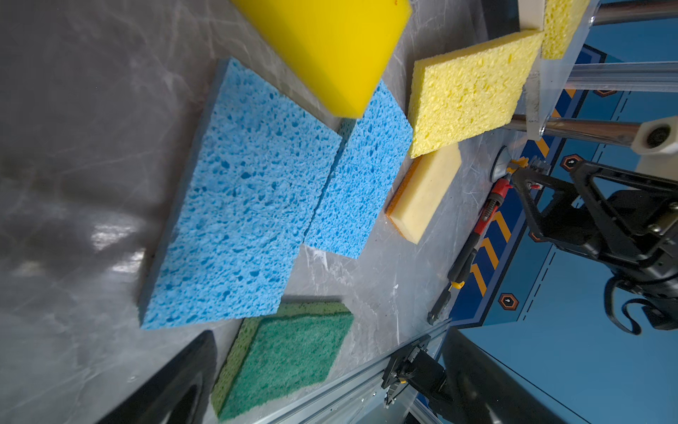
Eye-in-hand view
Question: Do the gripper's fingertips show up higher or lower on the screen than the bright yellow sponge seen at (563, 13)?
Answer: lower

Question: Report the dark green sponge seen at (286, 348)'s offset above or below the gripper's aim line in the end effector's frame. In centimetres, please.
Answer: down by 8.1

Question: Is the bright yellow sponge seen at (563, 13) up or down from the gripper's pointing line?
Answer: up

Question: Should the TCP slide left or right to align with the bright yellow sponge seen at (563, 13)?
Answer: right

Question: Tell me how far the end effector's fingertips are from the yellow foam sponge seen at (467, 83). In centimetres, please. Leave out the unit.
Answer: 21.5

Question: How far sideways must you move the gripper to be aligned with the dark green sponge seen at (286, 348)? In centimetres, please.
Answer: left by 3.2

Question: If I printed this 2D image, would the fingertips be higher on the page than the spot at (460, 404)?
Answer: yes

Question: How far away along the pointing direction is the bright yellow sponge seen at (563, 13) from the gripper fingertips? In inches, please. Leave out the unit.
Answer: 6.9

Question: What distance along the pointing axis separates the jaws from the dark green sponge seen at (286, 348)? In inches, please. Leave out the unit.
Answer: 2.2

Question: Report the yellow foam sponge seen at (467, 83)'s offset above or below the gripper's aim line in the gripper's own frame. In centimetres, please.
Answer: up by 8.6

